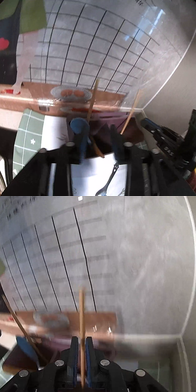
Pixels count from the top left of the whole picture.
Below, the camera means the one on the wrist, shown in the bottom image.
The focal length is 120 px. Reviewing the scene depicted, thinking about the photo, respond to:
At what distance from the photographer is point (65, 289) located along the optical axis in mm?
221

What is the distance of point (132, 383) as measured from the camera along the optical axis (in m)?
0.06

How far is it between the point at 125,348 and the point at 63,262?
21.5 centimetres

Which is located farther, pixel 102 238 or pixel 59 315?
pixel 59 315

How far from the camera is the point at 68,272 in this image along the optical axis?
7.99 inches

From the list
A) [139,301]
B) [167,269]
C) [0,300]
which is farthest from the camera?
[0,300]

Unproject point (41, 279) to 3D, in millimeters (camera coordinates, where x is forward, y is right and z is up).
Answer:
(224, -118, 33)

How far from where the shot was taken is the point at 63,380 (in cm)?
5.8

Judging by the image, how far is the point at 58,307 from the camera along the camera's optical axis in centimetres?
24.7

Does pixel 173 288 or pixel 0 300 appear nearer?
pixel 173 288

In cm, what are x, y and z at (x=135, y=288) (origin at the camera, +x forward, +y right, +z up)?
(18.7, 6.3, 1.1)

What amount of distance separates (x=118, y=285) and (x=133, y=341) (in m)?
0.12

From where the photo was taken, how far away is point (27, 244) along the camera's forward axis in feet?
0.63

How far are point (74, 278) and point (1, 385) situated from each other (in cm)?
34.5

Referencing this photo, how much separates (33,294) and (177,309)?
1.017ft

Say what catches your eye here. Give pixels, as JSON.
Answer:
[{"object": "wooden chopstick", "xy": [81, 332]}]

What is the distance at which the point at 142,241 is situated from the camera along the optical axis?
0.15 m

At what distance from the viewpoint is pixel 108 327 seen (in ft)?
0.77
